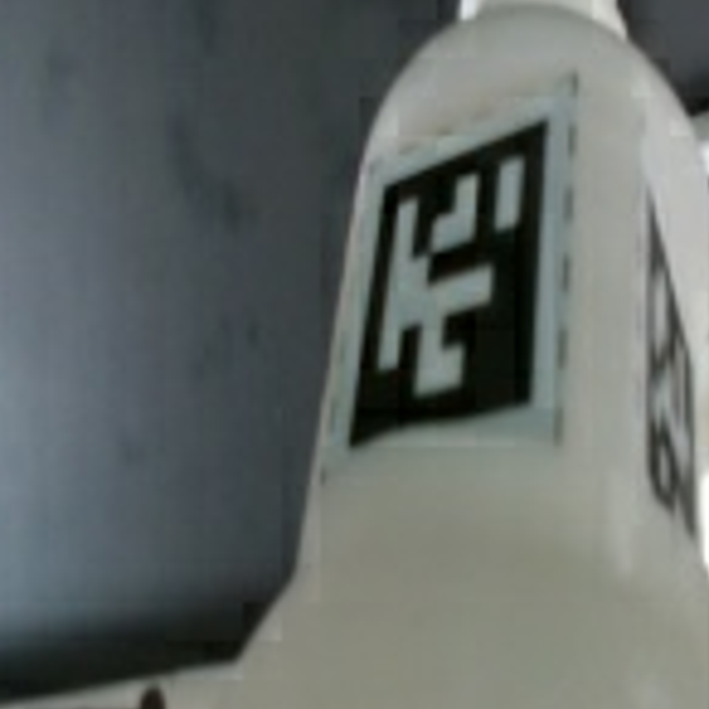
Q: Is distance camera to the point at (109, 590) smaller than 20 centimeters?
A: no
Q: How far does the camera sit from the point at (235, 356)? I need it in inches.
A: About 8.5 inches from the camera.
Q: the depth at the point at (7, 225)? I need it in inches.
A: About 7.9 inches.
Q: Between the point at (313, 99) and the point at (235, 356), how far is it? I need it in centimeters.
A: approx 4.8 centimeters
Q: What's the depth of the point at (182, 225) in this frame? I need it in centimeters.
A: Approximately 20.4 centimeters.
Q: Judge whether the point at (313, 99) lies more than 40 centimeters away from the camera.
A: no
